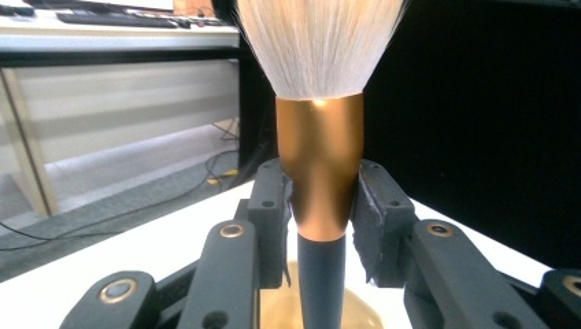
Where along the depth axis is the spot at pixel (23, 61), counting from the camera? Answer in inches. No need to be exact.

I'd say 27 in.

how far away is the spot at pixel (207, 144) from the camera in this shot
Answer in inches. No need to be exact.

About 75 in from the camera.

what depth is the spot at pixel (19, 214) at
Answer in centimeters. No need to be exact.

120 cm from the camera.

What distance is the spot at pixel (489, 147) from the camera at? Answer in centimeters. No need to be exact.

Its depth is about 74 cm.

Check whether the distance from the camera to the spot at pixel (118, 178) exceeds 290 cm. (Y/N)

N

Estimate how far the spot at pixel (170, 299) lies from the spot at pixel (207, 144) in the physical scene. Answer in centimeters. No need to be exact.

191 cm

